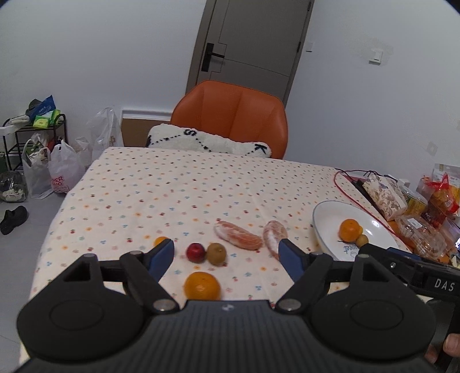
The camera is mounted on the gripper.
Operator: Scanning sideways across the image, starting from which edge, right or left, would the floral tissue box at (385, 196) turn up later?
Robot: left
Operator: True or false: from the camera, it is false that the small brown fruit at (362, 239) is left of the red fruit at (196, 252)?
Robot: true
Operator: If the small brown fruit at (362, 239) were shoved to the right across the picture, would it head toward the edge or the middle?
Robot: the edge
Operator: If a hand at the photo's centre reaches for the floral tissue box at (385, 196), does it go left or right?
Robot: right
